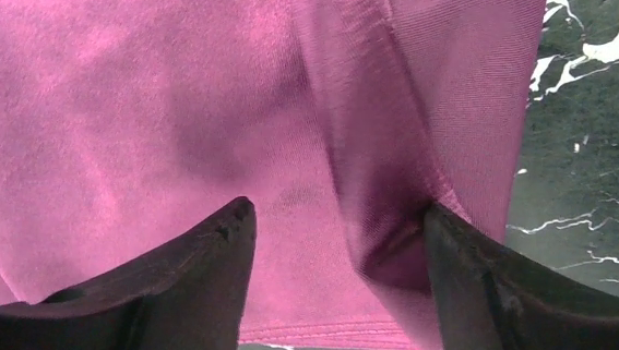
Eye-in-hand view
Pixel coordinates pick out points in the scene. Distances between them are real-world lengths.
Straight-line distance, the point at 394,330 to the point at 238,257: 10.1 cm.
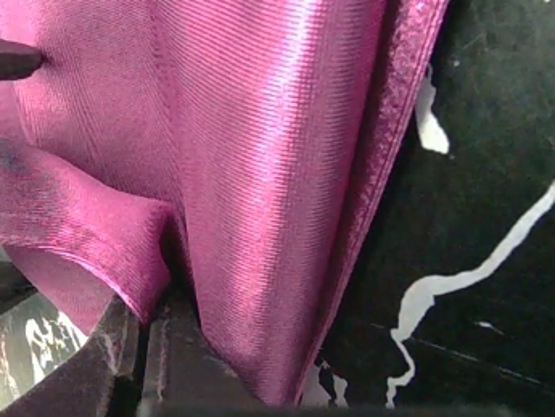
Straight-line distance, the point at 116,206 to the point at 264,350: 4.8 cm.
